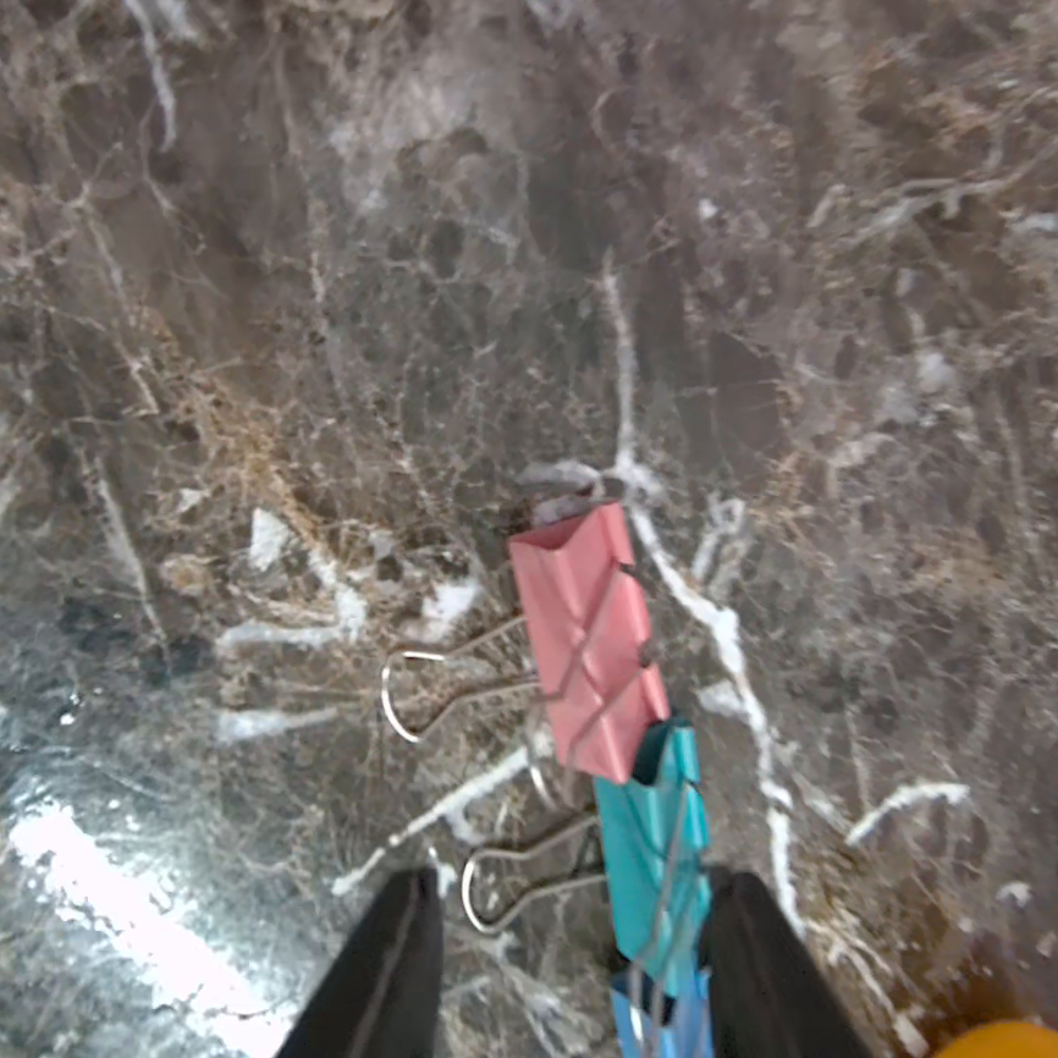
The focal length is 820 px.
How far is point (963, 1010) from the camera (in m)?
0.246
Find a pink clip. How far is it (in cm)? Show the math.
Location: (580, 601)
Edges: (564, 521), (625, 781)
Size in the image = sqrt((625 - 564)^2 + (781 - 521)^2) = 267 px
True size: about 5.3 cm
Depth = focal length * true size / size in the image = 820 * 5.3 / 267 = 16.3 cm
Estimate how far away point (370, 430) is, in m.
0.168
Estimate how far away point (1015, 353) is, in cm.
22.7
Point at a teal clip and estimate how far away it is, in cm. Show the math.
Location: (654, 810)
Edges: (642, 742), (675, 996)
Size in the image = sqrt((675 - 642)^2 + (996 - 742)^2) = 256 px
True size: about 5.7 cm
Depth = focal length * true size / size in the image = 820 * 5.7 / 256 = 18.3 cm
